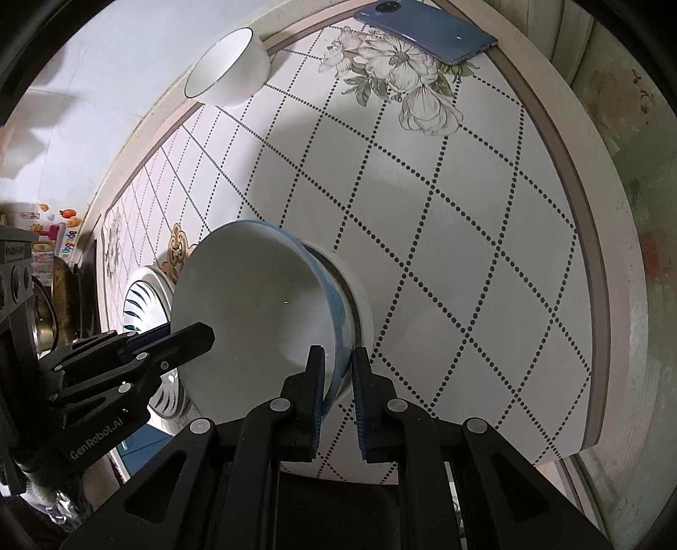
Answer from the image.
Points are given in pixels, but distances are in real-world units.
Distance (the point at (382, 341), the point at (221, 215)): 21.0 centimetres
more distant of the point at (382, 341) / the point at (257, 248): the point at (382, 341)
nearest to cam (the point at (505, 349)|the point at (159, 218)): the point at (505, 349)
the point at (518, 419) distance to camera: 14.4 centimetres
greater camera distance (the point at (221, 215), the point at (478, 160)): the point at (221, 215)
